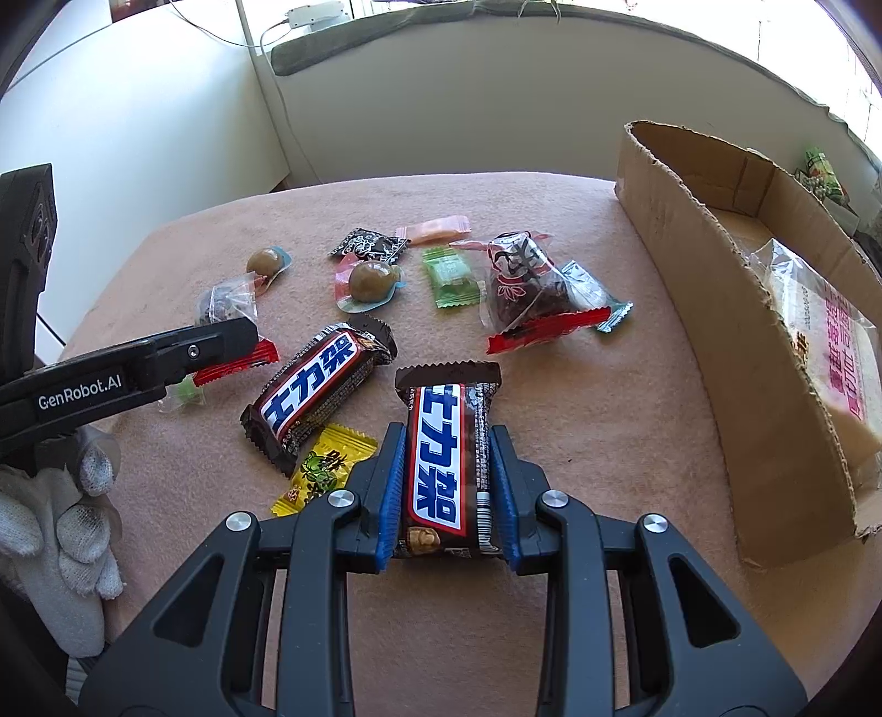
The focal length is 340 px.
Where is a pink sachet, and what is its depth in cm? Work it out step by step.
Location: (435, 229)
Edge pixels: (399, 237), (470, 225)
Apparent span = √((470 - 399)² + (237 - 225)²) = 72 px
True span ≈ 4.6 cm
Depth = focal length · true span / apparent span = 340 · 4.6 / 72 = 21.7 cm
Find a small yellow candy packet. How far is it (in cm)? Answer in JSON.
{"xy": [320, 469], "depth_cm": 11.7}
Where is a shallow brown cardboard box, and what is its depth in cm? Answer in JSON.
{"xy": [733, 342], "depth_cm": 9.2}
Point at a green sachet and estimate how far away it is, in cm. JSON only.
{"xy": [450, 275], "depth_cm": 17.8}
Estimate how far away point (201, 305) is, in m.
0.154
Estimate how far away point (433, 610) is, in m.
0.088
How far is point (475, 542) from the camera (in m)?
0.087
